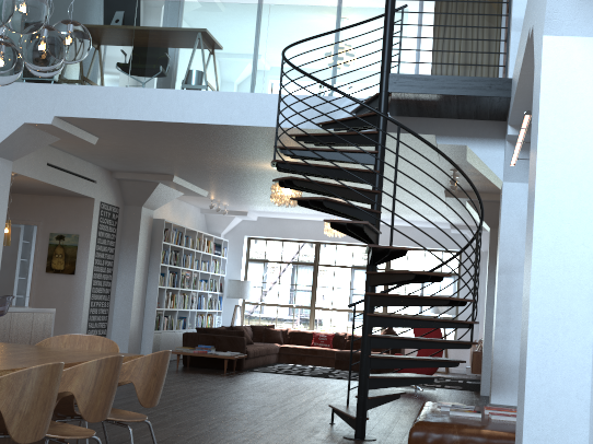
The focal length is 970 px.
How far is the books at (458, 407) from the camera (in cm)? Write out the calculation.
Endpoints: (438, 407), (474, 408)
Actual size ≈ 27.0 cm
Apparent size = √((474 - 438)² + (408 - 407)²) = 36 px
Depth = focal length · actual size / apparent size = 970 · 27.0 / 36 = 727.5 cm
